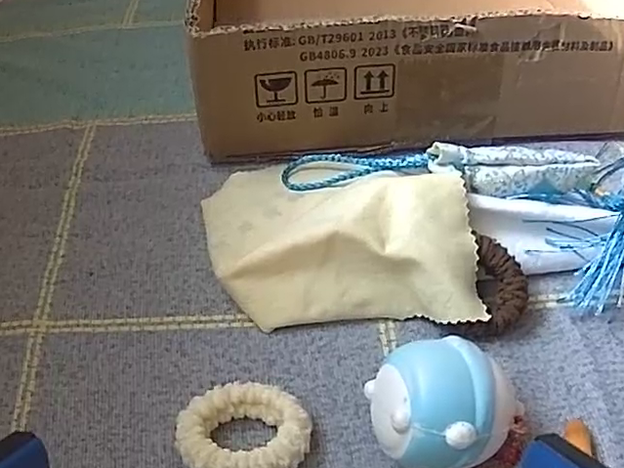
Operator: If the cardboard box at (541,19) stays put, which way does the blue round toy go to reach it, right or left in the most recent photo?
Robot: right
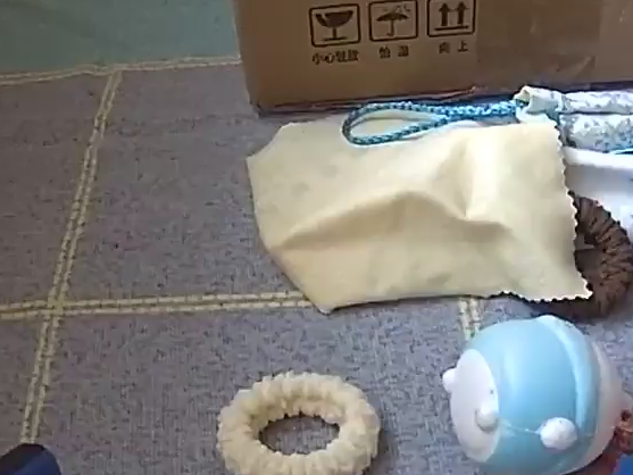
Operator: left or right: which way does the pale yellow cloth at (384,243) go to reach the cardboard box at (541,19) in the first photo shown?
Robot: right
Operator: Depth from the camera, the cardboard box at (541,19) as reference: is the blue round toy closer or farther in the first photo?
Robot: closer
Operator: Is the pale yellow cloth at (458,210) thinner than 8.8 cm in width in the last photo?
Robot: Yes.
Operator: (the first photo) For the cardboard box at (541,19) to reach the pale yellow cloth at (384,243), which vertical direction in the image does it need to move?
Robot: down
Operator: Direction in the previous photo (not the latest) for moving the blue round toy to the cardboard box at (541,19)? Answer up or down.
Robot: up
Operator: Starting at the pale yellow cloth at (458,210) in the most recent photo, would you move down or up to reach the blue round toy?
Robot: down
